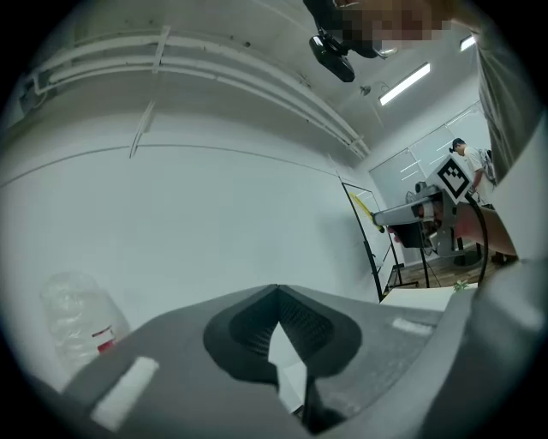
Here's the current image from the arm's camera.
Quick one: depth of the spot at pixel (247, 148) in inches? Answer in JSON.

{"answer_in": 40.5}

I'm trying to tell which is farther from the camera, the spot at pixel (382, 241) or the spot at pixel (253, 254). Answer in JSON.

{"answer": "spot at pixel (382, 241)"}

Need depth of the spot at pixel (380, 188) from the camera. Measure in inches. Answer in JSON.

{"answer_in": 91.9}

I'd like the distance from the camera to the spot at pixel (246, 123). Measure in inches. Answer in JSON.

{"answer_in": 46.8}

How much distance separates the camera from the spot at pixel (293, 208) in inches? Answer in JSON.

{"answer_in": 41.6}

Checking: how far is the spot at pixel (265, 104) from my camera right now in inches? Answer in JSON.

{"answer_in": 62.0}

